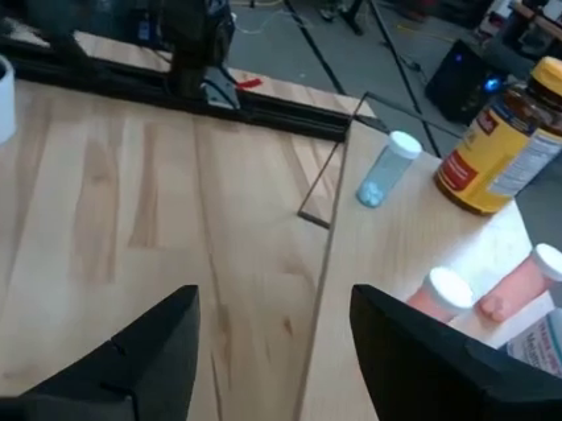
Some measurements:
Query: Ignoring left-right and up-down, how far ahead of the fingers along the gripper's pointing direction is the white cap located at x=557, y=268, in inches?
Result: 6.3 inches or so.
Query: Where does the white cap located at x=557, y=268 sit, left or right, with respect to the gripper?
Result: Easy: right.
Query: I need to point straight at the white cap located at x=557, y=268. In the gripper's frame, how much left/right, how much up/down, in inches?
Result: The gripper should go 7.7 inches to the right and 2.6 inches down.
